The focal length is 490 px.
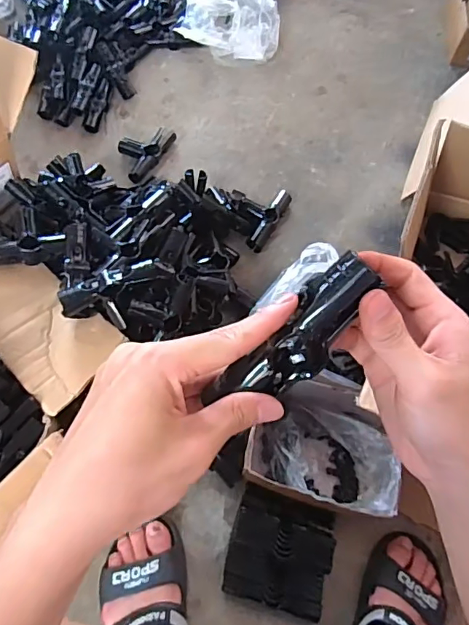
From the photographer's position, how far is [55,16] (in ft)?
3.431

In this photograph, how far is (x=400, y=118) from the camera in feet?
3.547

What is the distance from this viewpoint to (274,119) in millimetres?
1039

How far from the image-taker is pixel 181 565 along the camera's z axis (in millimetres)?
696

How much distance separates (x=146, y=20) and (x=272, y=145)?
43.9 centimetres

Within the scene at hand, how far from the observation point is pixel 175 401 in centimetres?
26.3

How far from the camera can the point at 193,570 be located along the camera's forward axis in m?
0.701

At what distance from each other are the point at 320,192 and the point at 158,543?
0.666m

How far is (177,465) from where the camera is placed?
25.2 centimetres

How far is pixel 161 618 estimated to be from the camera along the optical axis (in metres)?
0.613

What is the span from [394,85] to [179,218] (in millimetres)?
680

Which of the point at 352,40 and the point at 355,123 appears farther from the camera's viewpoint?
the point at 352,40

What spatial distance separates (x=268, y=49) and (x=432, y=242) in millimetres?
645

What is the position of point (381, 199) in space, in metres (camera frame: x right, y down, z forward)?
(0.301, -0.233, 0.989)

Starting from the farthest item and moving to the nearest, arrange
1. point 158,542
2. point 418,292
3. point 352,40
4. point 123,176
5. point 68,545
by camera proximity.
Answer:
point 352,40 → point 123,176 → point 158,542 → point 418,292 → point 68,545

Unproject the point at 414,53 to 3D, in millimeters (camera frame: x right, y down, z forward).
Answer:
(448, -645, 1172)

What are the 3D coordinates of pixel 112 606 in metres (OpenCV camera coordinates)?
(-0.153, 0.365, 0.656)

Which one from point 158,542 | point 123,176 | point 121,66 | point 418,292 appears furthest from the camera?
point 121,66

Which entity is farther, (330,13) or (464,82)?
(330,13)

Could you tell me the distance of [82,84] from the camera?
999 millimetres

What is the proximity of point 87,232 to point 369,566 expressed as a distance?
0.619m

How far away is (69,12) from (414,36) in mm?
833

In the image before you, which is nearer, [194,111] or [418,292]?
[418,292]
